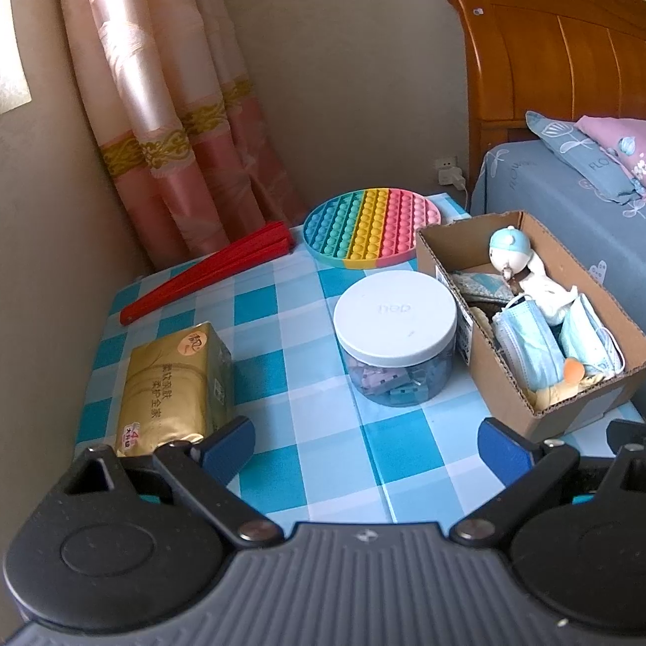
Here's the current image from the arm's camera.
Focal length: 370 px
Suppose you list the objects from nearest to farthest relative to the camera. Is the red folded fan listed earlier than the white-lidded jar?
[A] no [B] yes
A
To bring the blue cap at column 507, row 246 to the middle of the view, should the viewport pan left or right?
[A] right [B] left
A
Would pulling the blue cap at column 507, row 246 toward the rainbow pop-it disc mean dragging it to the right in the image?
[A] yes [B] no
B
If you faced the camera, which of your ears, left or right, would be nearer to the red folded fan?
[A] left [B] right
B
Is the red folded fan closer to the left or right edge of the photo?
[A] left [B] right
A
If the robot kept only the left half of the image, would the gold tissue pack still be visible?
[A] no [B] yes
B
